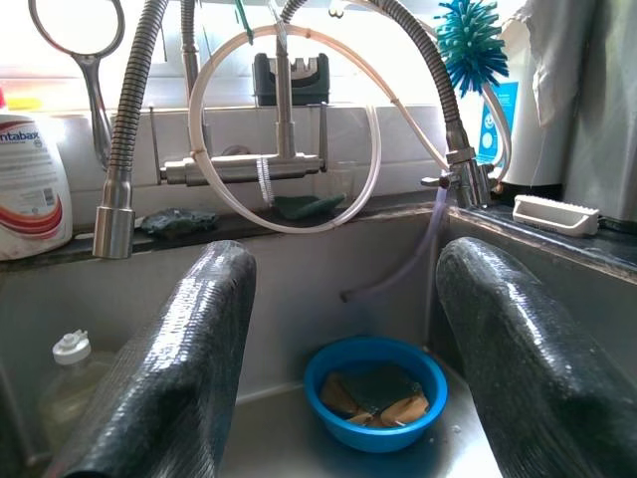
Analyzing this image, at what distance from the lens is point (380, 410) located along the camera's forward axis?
450 millimetres

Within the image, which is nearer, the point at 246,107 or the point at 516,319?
the point at 516,319

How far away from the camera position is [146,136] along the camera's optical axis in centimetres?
40.8

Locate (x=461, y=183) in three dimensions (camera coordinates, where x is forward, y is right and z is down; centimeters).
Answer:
(34.6, 12.3, -4.8)

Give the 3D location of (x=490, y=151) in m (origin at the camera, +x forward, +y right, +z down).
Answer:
(0.513, 0.221, -0.114)

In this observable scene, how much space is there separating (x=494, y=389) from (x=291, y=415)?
0.44 metres

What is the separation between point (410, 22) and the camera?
0.34 m

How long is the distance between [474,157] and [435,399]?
0.27m

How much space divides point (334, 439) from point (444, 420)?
0.13 m

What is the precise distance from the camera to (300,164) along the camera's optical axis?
0.45m

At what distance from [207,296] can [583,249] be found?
1.271ft

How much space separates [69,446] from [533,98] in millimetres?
505

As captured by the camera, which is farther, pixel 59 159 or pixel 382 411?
pixel 382 411

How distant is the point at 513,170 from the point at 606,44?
0.15 m

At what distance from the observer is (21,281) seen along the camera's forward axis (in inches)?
14.53

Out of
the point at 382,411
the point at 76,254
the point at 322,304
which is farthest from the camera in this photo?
the point at 322,304

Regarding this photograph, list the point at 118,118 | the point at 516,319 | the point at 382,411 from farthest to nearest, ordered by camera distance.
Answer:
1. the point at 382,411
2. the point at 118,118
3. the point at 516,319

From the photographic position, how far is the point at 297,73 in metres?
0.48

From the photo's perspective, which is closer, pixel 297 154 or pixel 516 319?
pixel 516 319

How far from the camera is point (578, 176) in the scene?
17.20 inches

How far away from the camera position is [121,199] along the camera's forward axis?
0.26m

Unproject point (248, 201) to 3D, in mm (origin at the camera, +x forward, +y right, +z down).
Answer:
(446, -82, -42)

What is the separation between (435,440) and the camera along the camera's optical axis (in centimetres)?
43.2
